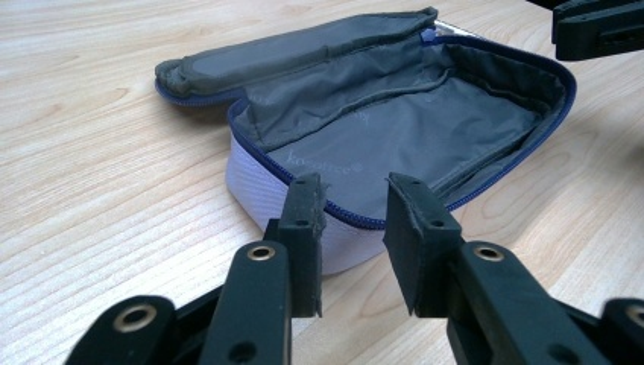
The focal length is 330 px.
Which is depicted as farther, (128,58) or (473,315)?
(128,58)

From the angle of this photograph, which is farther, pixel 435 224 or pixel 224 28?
pixel 224 28

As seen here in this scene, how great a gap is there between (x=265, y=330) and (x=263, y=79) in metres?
0.174

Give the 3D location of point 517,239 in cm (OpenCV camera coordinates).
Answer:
(10.9, 3.2, 18.3)

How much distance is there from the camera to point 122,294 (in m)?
0.143

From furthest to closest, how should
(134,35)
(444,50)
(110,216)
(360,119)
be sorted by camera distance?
(134,35) → (444,50) → (360,119) → (110,216)

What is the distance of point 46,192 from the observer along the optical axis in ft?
0.569

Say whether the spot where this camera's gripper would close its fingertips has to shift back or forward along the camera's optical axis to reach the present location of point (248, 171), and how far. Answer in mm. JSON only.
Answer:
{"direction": "forward", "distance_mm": 42}

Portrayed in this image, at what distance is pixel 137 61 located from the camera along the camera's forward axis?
263 mm

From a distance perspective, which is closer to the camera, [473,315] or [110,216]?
[473,315]

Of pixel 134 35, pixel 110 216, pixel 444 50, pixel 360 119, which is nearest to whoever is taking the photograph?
pixel 110 216

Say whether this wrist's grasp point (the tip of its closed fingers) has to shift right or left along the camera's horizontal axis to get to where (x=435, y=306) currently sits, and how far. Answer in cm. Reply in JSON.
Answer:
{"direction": "right", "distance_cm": 1.7}

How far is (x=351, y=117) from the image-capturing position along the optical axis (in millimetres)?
229

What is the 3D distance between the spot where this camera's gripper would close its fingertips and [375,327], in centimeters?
6.5

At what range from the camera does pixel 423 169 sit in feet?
0.653

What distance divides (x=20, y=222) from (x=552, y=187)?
303 millimetres

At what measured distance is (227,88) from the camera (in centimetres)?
19.2

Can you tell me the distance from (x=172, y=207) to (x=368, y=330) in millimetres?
117

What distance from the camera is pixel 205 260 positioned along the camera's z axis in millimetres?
157

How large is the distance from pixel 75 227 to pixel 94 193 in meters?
0.021

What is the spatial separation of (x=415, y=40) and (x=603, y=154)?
0.163 metres

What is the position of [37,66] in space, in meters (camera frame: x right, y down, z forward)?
(-0.214, -0.088, 0.246)

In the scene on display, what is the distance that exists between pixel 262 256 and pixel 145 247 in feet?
0.373

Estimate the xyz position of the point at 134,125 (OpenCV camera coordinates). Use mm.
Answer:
(-122, -37, 213)

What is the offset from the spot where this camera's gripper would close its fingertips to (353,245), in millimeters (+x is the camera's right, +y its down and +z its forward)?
(2, 16, 12)

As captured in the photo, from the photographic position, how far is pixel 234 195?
17.5 centimetres

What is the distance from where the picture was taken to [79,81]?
23.9 cm
